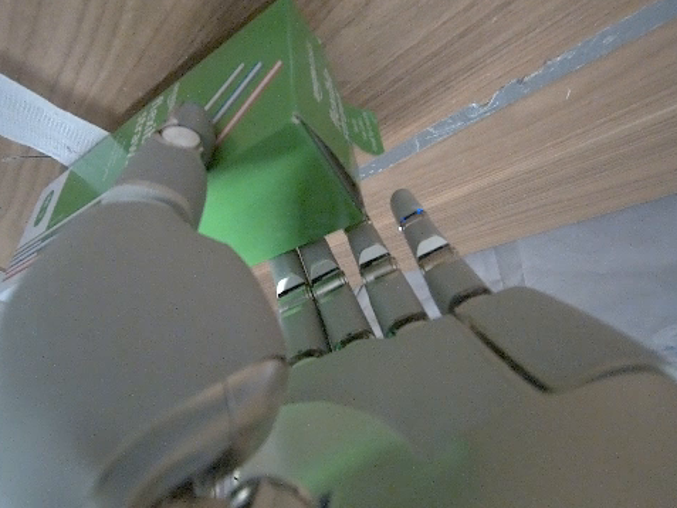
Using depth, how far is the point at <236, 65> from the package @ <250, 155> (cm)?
approx. 4.8 centimetres
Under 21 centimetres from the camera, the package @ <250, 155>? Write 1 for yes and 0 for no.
1
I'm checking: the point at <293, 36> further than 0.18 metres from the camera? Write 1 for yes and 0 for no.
0
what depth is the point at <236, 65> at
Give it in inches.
approx. 4.9 inches
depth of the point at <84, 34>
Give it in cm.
approx. 15.5 centimetres
